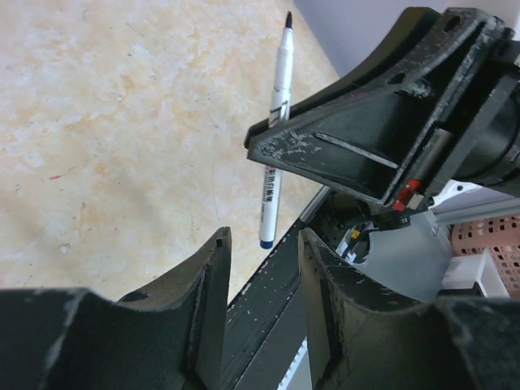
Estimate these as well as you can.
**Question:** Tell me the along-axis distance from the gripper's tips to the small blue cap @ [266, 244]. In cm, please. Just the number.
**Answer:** 2.3

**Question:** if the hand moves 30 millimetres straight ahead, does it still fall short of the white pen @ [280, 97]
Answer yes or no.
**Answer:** yes

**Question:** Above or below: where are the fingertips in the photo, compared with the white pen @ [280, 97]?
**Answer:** below

